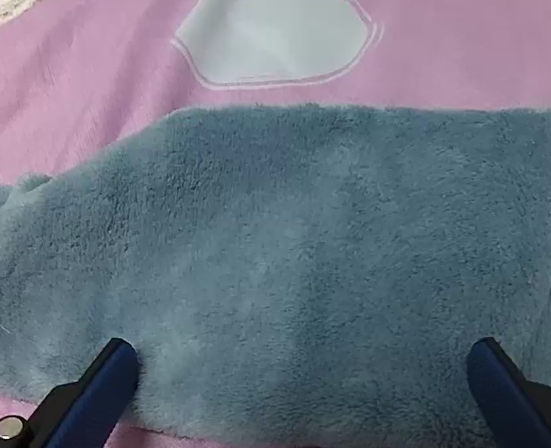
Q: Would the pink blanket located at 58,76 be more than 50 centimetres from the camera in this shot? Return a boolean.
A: false
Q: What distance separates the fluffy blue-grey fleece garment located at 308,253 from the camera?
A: 12.9 centimetres from the camera.
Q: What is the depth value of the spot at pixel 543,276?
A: Close to 11.1 centimetres.
